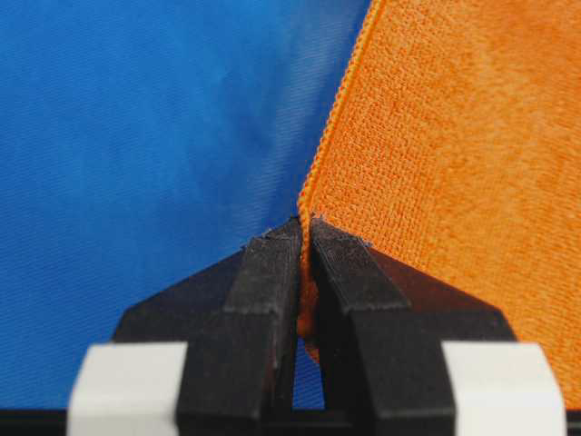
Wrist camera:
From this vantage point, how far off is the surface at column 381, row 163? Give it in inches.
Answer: 7.8in from the camera.
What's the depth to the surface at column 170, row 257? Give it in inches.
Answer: It's about 7.9in away.
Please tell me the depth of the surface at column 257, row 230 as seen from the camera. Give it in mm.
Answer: Depth: 203mm.
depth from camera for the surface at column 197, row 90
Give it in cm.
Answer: That's 22.2cm.
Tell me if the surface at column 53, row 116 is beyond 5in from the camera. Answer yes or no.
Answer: yes
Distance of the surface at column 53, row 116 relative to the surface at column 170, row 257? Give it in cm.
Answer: Looks like 7.4cm.
